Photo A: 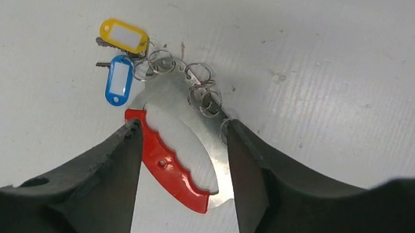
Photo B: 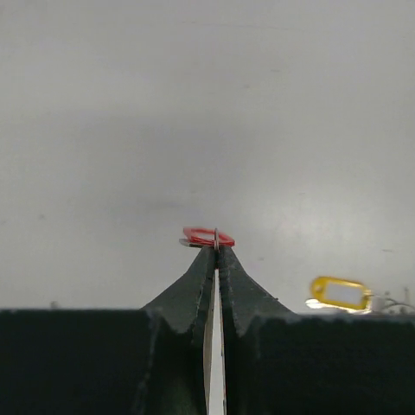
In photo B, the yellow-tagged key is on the right.
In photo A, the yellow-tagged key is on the left.
